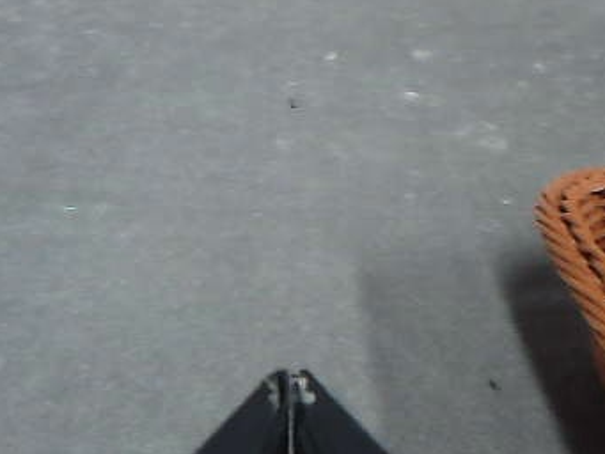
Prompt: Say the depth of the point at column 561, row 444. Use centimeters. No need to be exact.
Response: 28 centimeters

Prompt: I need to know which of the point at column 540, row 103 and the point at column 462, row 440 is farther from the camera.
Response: the point at column 540, row 103

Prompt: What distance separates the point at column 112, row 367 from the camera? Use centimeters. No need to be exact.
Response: 31 centimeters

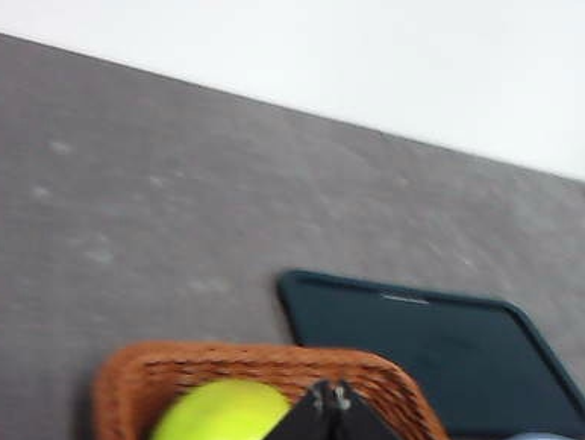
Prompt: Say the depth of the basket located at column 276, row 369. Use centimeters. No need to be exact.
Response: 39 centimeters

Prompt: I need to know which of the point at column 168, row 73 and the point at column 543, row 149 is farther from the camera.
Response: the point at column 543, row 149

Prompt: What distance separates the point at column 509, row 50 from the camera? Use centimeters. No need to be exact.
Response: 90 centimeters

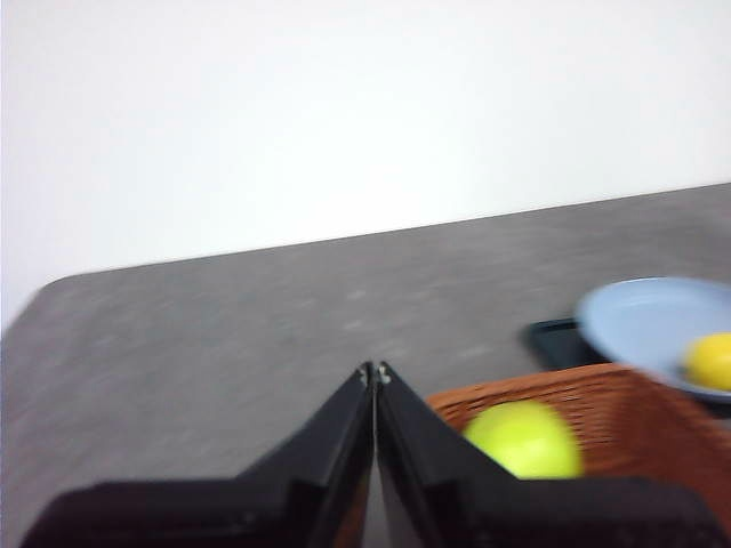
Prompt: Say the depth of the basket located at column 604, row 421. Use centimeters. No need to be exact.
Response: 41 centimeters

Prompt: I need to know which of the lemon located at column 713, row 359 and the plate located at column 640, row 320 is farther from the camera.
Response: the plate

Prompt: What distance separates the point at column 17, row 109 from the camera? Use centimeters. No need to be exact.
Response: 66 centimeters

